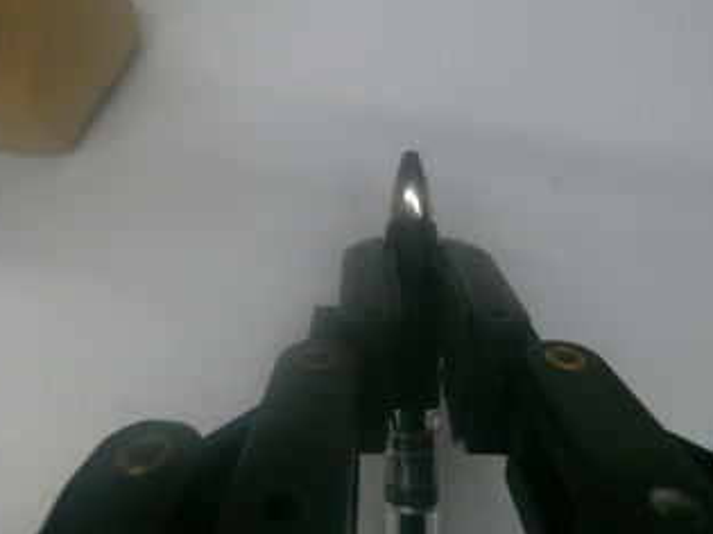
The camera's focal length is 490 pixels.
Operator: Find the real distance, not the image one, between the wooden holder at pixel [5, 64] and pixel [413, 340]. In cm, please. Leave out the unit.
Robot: 11.0
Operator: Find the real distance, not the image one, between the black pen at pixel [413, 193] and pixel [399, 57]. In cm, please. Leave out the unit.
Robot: 7.3
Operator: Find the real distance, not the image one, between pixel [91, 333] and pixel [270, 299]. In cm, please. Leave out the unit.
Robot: 4.7
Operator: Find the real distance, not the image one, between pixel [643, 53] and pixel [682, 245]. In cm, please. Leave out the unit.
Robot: 6.1
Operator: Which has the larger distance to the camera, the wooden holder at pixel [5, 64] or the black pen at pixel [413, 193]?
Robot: wooden holder
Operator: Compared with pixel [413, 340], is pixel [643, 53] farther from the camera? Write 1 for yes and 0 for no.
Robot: 1
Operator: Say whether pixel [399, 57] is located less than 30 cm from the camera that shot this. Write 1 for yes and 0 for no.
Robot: 1
